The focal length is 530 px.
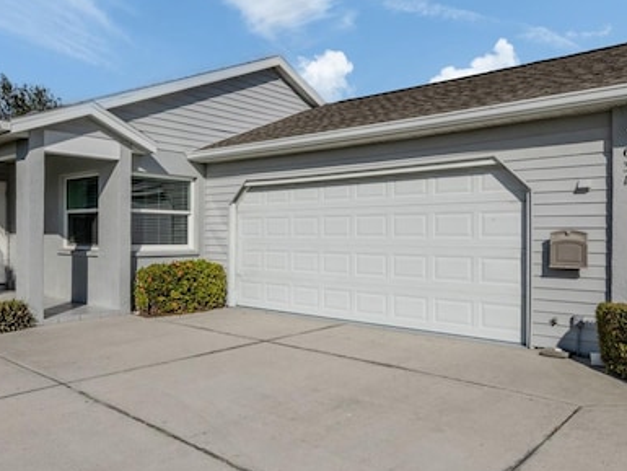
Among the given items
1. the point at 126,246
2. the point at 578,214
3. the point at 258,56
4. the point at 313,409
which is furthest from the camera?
the point at 258,56

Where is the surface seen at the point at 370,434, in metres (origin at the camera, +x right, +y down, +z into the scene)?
(0.41, 1.46, 3.97)

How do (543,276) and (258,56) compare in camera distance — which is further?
(258,56)

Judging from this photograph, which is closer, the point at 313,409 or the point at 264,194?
the point at 313,409

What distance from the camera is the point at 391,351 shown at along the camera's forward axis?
6574 millimetres

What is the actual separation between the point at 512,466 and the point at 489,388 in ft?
5.56

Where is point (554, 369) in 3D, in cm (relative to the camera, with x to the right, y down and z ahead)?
(258, 143, 584)

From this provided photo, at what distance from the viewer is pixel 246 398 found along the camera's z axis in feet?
15.5

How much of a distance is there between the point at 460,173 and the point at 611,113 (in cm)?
192

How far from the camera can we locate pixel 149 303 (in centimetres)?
895

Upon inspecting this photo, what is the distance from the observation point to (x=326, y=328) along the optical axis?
8.00 metres

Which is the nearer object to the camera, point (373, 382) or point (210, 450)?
point (210, 450)

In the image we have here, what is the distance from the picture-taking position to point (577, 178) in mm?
6347

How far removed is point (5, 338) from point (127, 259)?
2360 millimetres

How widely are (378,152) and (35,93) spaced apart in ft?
69.5

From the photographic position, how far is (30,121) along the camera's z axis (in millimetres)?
7594

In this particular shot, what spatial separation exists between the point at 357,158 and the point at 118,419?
536cm

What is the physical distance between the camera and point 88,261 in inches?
382

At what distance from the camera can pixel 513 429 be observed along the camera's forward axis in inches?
162

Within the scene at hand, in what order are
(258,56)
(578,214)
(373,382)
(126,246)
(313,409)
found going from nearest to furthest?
1. (313,409)
2. (373,382)
3. (578,214)
4. (126,246)
5. (258,56)

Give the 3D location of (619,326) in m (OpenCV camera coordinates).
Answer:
(3.02, 0.90, 5.40)

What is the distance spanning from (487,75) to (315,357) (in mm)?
6116

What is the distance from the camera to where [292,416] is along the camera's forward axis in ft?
14.1
